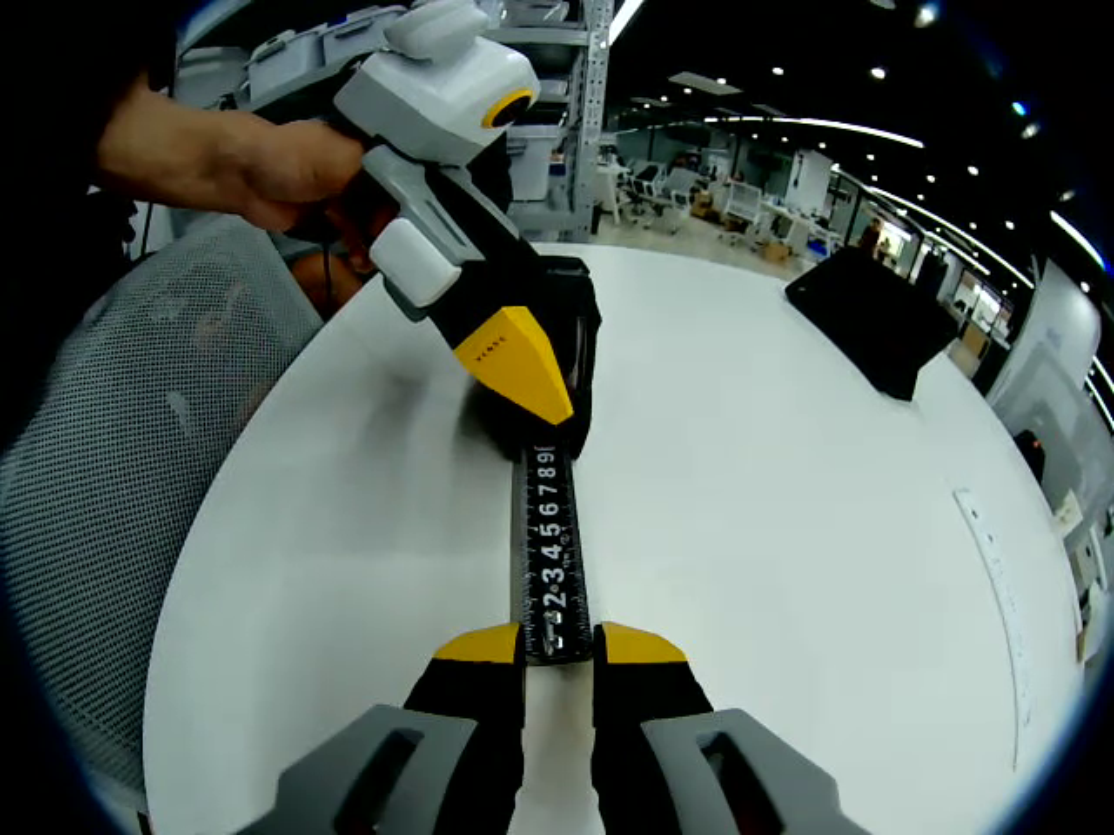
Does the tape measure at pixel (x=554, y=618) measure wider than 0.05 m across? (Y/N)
N.
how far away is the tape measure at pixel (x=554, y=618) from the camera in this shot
~0.113 m.
